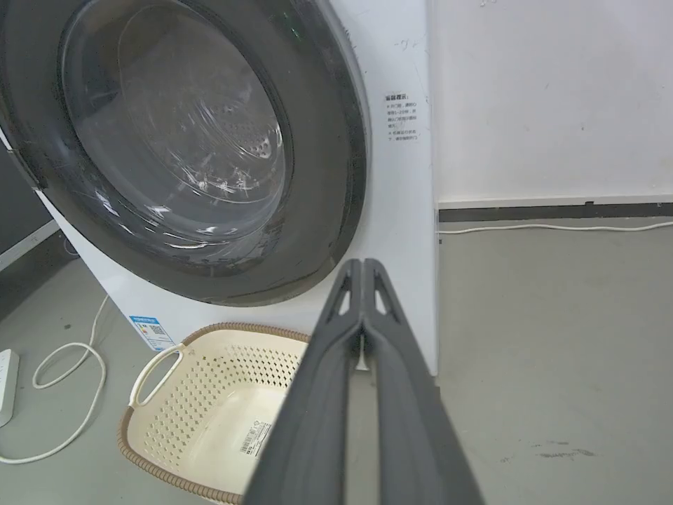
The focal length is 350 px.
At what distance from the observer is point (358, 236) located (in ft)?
1.459

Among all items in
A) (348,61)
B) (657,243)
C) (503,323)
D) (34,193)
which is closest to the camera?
(348,61)

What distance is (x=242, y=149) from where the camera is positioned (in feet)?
1.490

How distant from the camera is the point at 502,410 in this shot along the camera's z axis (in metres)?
0.552

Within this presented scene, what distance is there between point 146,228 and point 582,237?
0.964 meters

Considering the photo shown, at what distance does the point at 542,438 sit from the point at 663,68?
2.577ft

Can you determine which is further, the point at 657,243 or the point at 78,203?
the point at 657,243

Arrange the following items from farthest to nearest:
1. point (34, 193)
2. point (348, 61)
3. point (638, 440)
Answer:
point (34, 193), point (638, 440), point (348, 61)

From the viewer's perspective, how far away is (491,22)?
695 mm

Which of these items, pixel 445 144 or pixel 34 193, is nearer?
pixel 445 144

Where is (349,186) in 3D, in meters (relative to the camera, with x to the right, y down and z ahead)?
(0.013, -0.067, 0.347)

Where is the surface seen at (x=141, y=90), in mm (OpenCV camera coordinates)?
(-246, -205, 439)

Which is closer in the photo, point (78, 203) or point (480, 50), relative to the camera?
point (78, 203)

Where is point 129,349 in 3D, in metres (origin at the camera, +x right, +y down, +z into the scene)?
(-0.495, 0.232, 0.838)

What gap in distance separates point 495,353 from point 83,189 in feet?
2.390

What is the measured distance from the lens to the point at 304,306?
555 millimetres

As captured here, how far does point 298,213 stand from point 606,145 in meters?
0.813

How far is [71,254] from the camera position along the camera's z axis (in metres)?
1.274

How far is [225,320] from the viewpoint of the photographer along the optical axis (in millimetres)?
634

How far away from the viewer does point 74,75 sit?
16.59 inches

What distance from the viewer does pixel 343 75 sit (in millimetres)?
288

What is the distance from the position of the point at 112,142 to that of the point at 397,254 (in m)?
0.422

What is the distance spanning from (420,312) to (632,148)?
72.1 cm
